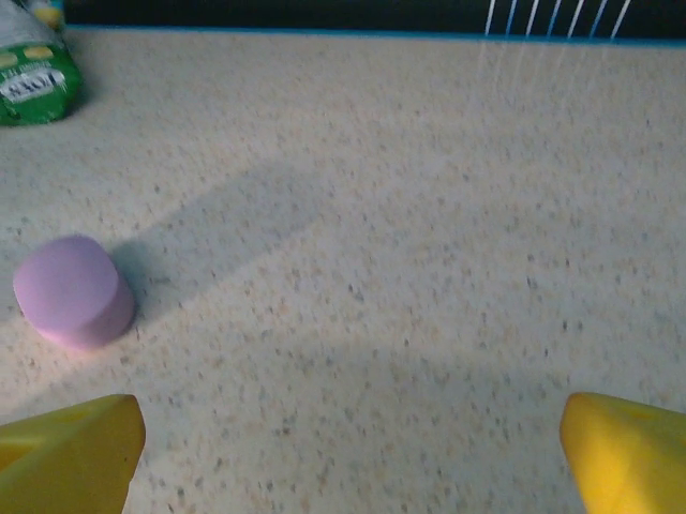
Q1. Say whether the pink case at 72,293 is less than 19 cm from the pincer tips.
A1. yes

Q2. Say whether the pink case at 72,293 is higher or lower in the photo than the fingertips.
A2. higher

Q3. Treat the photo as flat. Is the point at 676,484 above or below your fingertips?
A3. below

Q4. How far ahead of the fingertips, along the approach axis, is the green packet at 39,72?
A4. 269 mm

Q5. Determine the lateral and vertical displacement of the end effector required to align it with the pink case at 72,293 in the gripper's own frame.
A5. 120 mm to the left and 20 mm down

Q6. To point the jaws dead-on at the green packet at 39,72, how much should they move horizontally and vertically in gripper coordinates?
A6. 229 mm to the left and 62 mm up

